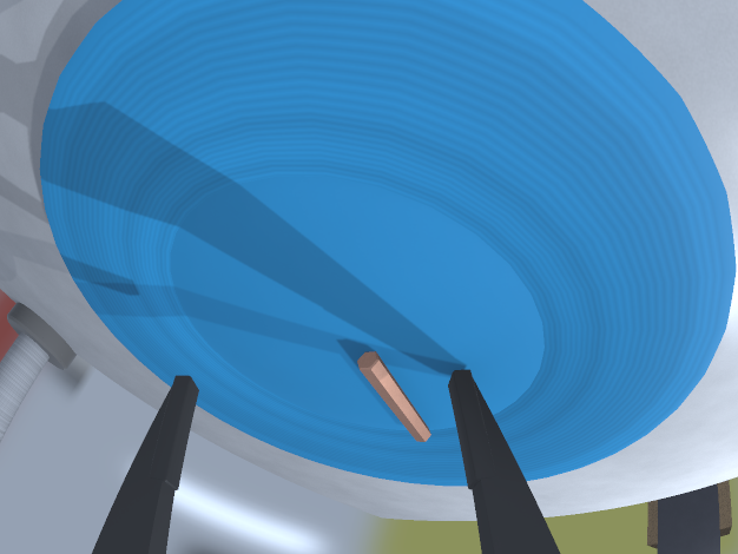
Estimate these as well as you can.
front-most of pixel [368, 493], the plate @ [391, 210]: The plate @ [391, 210]
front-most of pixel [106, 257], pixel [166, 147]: Pixel [166, 147]
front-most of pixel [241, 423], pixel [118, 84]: Pixel [118, 84]
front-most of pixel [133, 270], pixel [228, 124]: Pixel [228, 124]
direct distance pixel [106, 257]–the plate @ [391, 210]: 10.9 cm
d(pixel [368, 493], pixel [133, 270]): 31.2 cm
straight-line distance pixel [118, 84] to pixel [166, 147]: 2.1 cm
